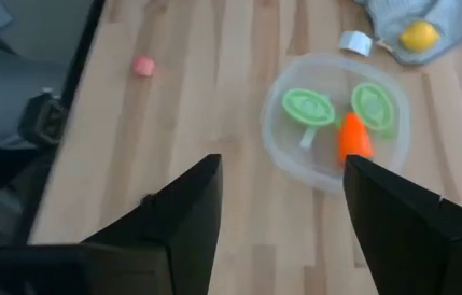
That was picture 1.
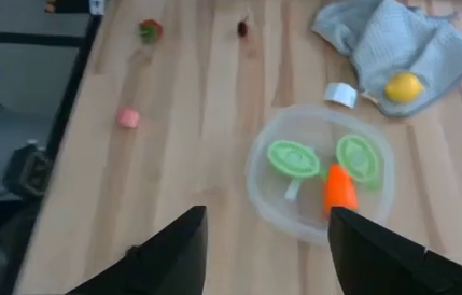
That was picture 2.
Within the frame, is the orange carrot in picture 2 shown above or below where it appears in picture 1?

Below

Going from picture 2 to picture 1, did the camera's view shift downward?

Yes

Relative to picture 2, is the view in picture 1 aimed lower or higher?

Lower

